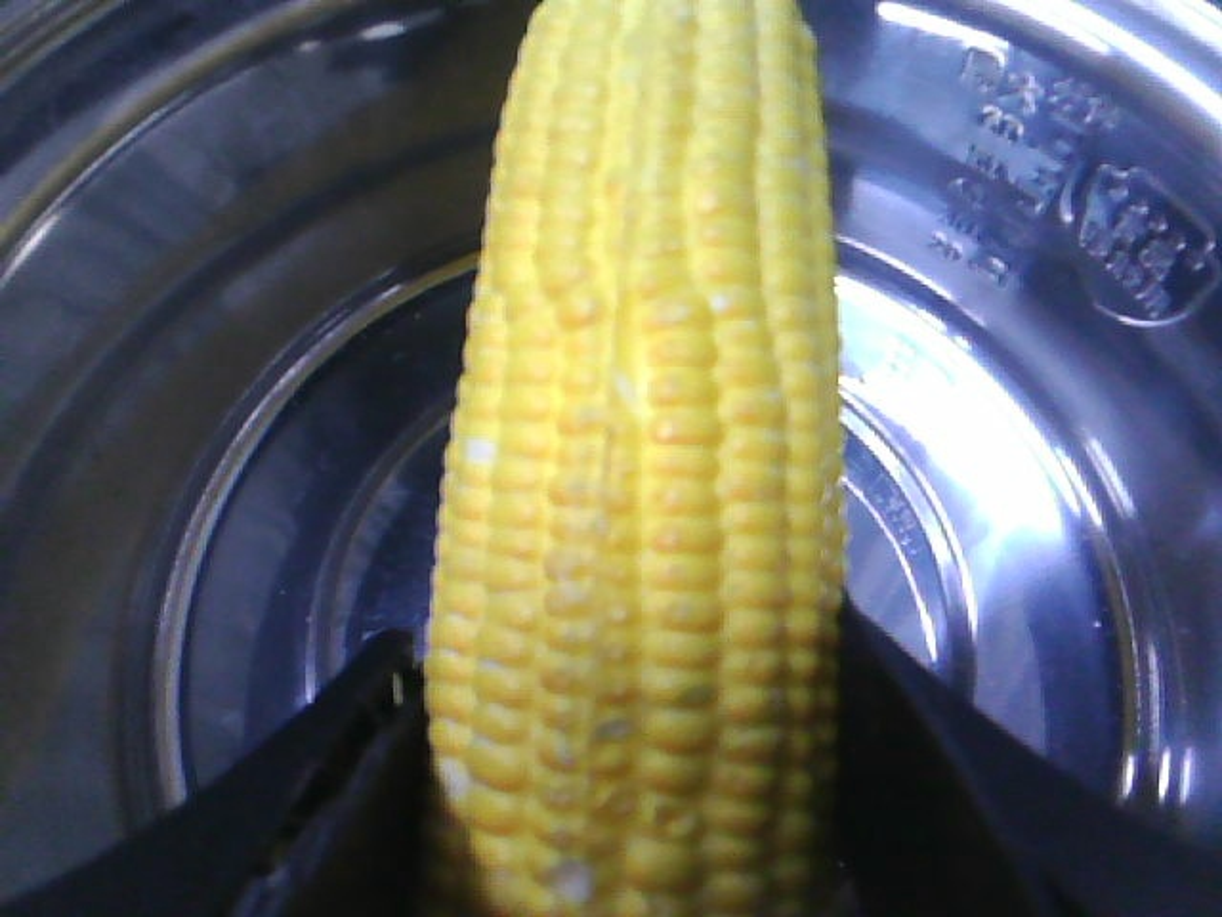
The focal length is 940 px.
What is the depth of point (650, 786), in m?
0.086
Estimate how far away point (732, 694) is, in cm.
8.8
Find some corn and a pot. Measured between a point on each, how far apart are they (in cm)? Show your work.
Corn: pixel (640, 440), depth ≈ 9.1 cm
Pot: pixel (231, 383), depth ≈ 18.6 cm
Difference in the image plane ≈ 7.7 cm
Depth difference = 18.6 − 9.1 = 9.5 cm
Distance = √(difference in the image plane² + depth difference²) = √(7.7² + 9.5²) = 12.2 cm
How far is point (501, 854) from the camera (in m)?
0.086
